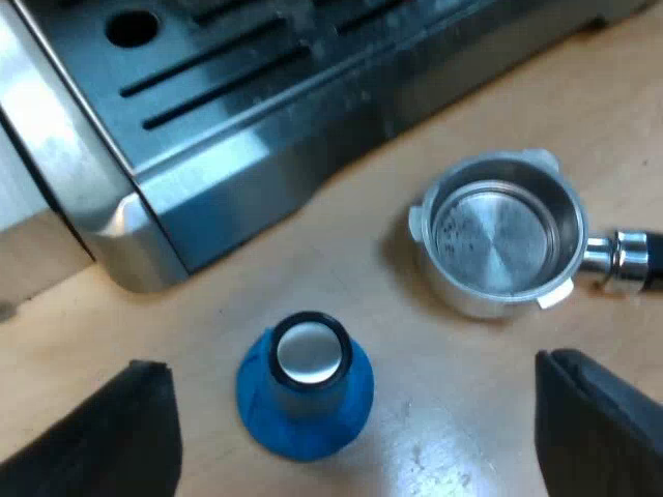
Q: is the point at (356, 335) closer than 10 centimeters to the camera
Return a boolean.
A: false
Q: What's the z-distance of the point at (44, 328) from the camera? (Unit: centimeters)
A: 24.2 centimeters
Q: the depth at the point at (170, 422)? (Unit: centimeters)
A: 11.5 centimeters
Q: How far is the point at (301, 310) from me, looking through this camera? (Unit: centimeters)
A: 25.2 centimeters
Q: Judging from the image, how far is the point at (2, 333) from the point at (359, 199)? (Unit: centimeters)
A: 15.1 centimeters
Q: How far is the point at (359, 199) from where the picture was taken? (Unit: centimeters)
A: 27.2 centimeters
